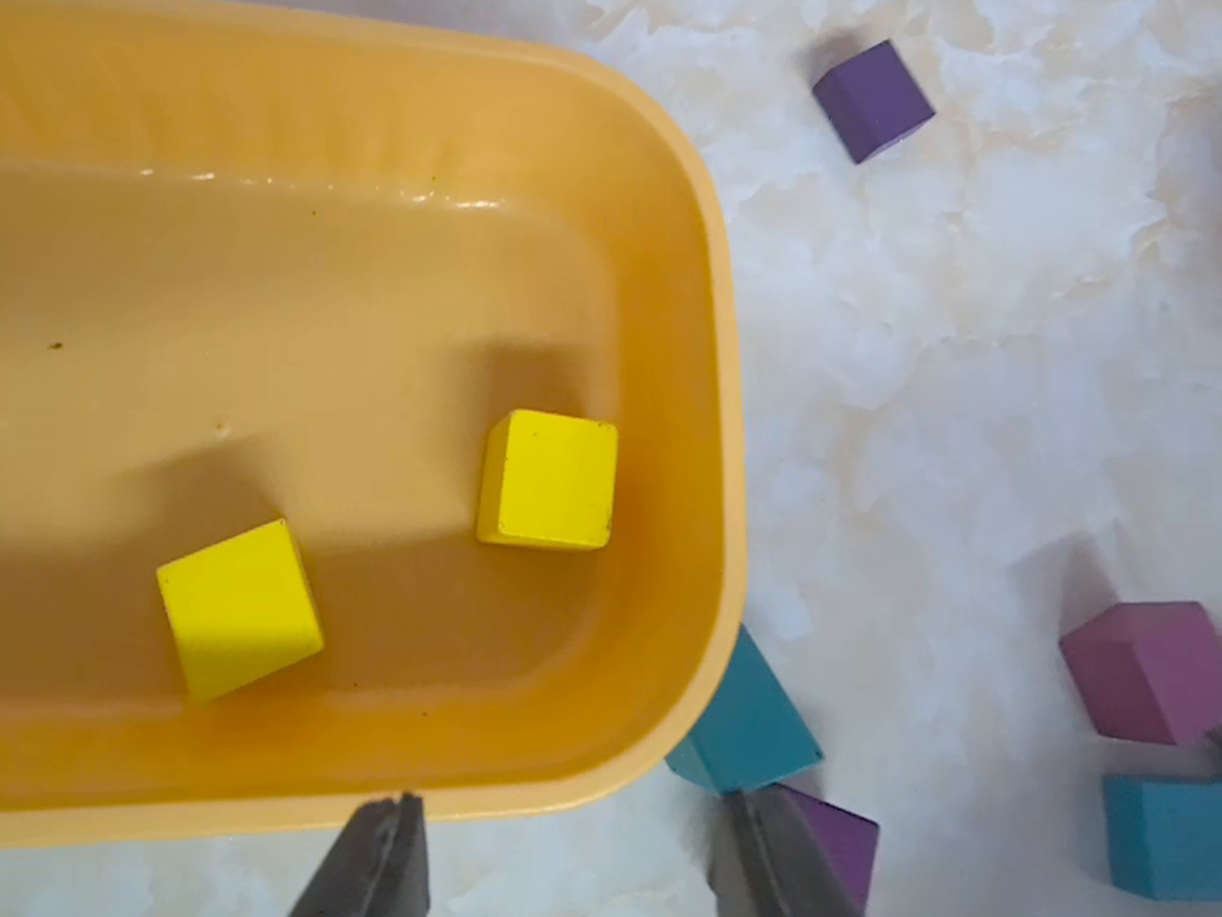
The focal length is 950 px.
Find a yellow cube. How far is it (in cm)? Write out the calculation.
Pixel: (234, 586)
Edge pixels: (212, 545), (263, 675)
Size in pixels = √((263 − 212)² + (675 − 545)²) = 140 px
True size ≈ 3.0 cm
Distance = focal length × true size / size in pixels = 950 × 3.0 / 140 = 20.4 cm
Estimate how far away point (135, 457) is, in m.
0.247
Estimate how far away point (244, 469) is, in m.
0.253
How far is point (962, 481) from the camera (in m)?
0.311
